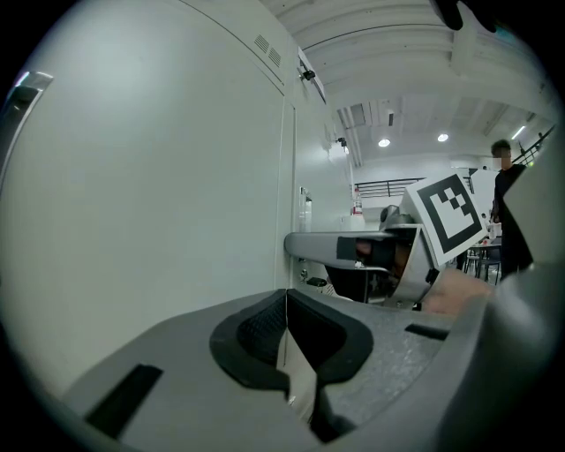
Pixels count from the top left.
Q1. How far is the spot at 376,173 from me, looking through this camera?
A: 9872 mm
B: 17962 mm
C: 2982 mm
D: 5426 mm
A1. D

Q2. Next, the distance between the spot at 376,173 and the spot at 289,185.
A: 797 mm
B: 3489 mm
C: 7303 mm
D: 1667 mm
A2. C

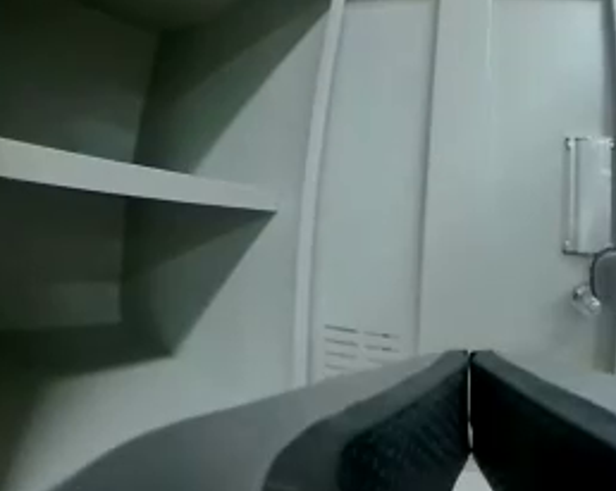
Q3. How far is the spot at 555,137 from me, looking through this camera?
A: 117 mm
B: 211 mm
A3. B

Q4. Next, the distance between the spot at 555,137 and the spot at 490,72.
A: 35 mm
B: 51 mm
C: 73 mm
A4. C

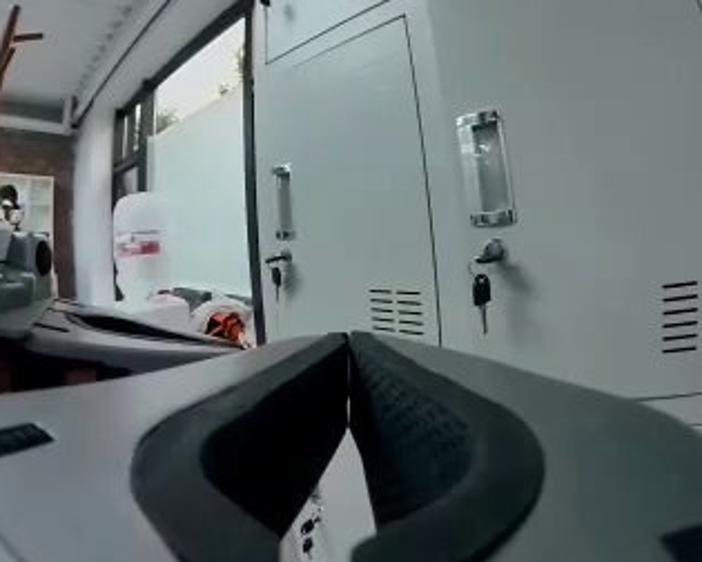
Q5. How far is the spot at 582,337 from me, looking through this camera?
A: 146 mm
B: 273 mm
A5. B

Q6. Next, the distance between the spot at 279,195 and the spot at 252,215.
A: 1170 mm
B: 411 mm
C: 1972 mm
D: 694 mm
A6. A

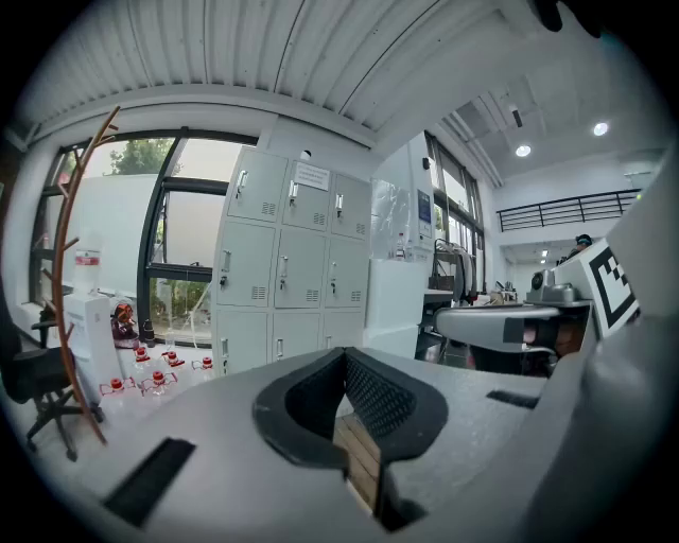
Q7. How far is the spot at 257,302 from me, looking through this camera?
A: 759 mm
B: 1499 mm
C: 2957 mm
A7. A

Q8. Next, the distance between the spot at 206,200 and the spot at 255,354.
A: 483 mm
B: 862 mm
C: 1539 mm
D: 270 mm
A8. C

